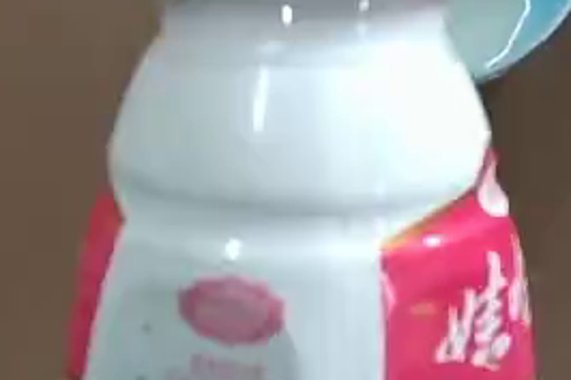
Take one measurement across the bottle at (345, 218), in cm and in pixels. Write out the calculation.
Physical size: about 4.6 cm
Edge pixels: (93, 218), (507, 218)
Apparent size = 507 - 93 = 414 px
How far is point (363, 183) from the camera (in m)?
0.084
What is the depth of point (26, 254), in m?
0.268
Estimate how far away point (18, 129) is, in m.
0.272
